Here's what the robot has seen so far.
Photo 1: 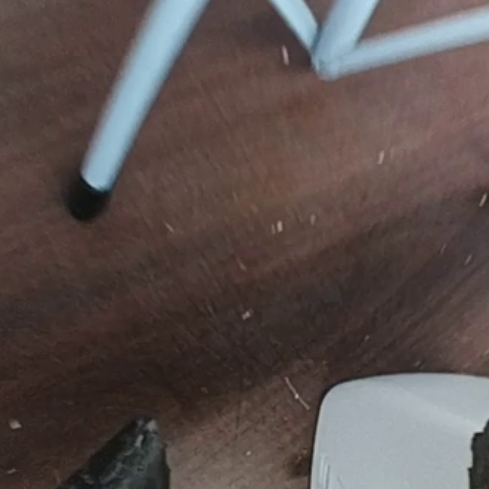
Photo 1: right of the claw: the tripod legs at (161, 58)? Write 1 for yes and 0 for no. 0
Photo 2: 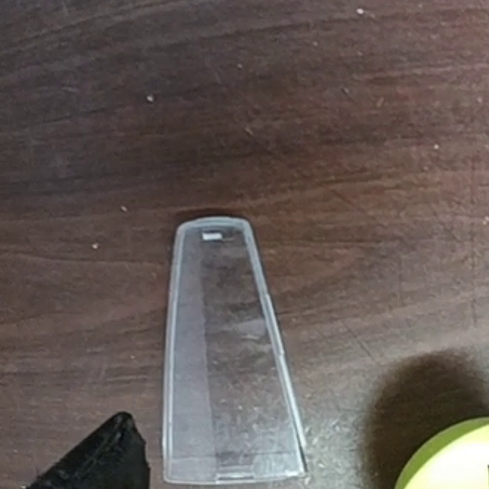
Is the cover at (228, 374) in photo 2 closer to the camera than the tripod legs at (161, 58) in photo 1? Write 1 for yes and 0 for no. 0
